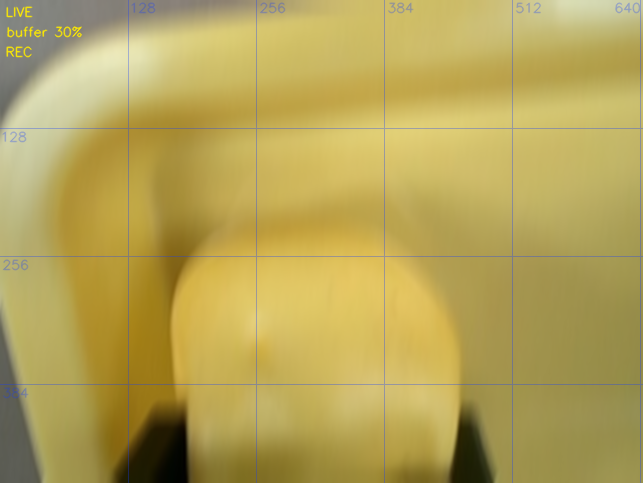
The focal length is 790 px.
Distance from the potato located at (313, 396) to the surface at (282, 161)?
6.4 centimetres
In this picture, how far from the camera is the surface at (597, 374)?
18.4 centimetres
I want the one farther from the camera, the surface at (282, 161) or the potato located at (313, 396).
The surface at (282, 161)
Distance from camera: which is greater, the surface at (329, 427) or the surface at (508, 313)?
The surface at (508, 313)
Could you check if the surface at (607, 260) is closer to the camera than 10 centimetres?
Nope
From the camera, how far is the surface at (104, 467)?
17.9 centimetres
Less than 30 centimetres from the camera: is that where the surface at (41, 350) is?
Yep
